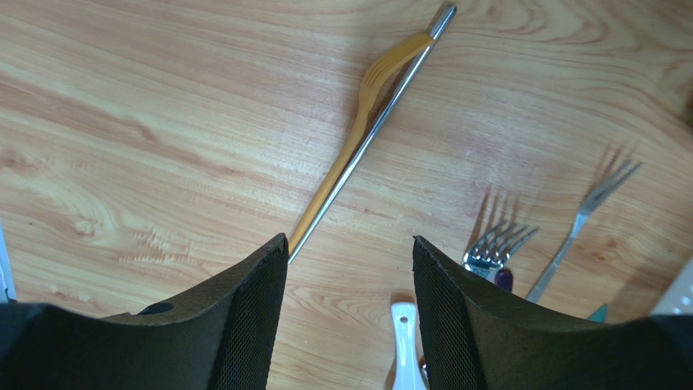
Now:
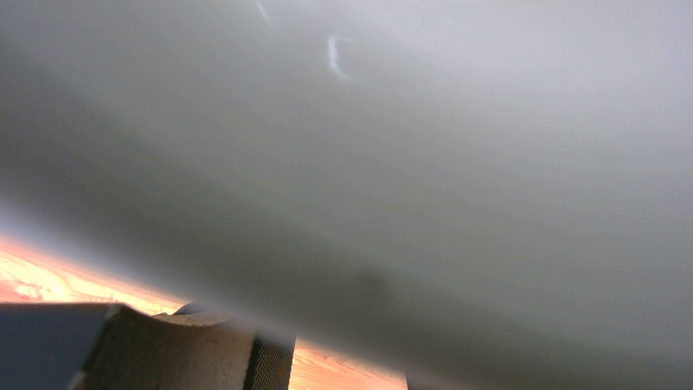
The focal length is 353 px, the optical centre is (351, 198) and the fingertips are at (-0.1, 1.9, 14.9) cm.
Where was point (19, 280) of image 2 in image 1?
[80, 214]
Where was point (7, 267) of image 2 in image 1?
[76, 201]
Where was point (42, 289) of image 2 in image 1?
[97, 224]
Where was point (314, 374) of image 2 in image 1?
[311, 321]
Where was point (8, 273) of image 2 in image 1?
[74, 207]
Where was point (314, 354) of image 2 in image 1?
[313, 294]
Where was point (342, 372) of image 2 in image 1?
[336, 317]
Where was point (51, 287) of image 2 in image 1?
[104, 221]
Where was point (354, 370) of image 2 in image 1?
[347, 315]
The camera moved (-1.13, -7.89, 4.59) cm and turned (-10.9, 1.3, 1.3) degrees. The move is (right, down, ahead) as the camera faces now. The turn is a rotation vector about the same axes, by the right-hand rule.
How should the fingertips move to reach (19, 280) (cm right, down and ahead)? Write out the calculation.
Match in image 1: (80, 214)
Lens distortion: small
Without the rotation = (80, 214) rotated by (10.9, -1.3, -1.3) degrees = (64, 153)
Shift in y = 153 - 280 = -127 px
Pixels from centre = 153 - 198 = -45 px
Depth = (focal length * move down - pixels from centre * move ahead) / shift = (353 * (-7.89) - (-45) * 4.59) / (-127) = (-2785.17 - (-206.55)) / (-127) = -2578.62 / (-127) = 20.3 cm
Right of the camera: about -19.4 cm
Down from the camera: about 4.8 cm
Offset = (right, down, depth) - fingertips = (-19.4, 4.8, 20.3) - (-0.1, 1.9, 14.9) = (-19.3, 2.9, 5.4) cm
Between the fingers? no
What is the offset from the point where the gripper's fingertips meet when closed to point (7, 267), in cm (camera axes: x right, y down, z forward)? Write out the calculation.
Match in image 1: (76, 201)
Lens distortion: small
Without the rotation = (76, 201) rotated by (10.9, -1.3, -1.3) degrees = (58, 139)
Shift in y = 139 - 267 = -128 px
Pixels from centre = 139 - 198 = -59 px
Depth = (focal length * move down - pixels from centre * move ahead) / shift = (353 * (-7.89) - (-59) * 4.59) / (-128) = (-2785.17 - (-270.81)) / (-128) = -2514.36 / (-128) = 19.6 cm
Right of the camera: about -19.3 cm
Down from the camera: about 3.9 cm
Offset = (right, down, depth) - fingertips = (-19.3, 3.9, 19.6) - (-0.1, 1.9, 14.9) = (-19.2, 2.0, 4.7) cm
Between the fingers? no
